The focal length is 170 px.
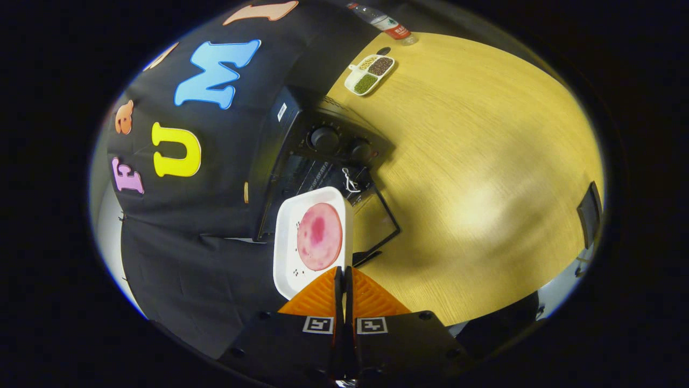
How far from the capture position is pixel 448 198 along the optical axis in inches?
8.65

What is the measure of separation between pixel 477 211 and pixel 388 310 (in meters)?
0.187

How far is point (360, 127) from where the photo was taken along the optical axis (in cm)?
23.2

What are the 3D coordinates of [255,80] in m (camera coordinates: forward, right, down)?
(0.400, -0.332, -0.475)

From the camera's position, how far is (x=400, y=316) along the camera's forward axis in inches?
2.46

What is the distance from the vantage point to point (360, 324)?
59 millimetres

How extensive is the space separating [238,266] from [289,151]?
65.4 cm

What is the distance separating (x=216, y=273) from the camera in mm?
473

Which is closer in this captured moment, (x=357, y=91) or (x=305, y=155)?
(x=305, y=155)

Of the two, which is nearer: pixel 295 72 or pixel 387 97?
pixel 387 97

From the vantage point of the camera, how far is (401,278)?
0.820 feet

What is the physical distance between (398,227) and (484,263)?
0.519 ft

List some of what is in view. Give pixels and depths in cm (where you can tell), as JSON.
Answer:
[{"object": "black toaster oven", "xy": [301, 140], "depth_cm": 20.8}, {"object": "white square plate", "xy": [288, 245], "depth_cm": 22.4}, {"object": "plastic bottle", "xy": [383, 21]}, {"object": "wooden table", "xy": [474, 178], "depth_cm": 19.0}]

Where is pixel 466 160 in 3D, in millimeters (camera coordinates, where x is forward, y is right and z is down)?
(201, 167, -59)

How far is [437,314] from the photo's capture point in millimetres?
178

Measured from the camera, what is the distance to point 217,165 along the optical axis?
58.0 centimetres

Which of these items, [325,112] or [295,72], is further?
[295,72]
